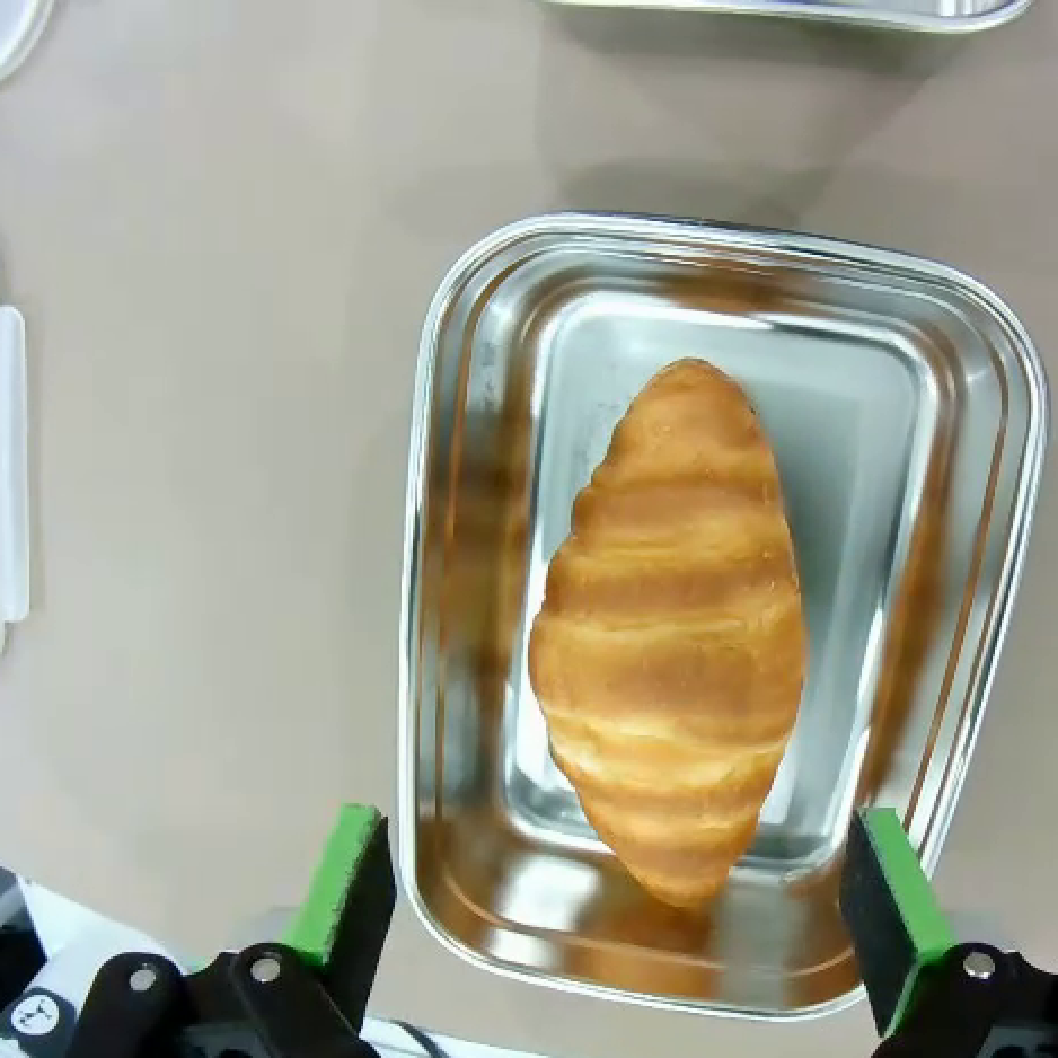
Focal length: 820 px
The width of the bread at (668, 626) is 6 centimetres.
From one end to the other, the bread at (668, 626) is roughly 12 centimetres.
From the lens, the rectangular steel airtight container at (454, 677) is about 20 centimetres away.
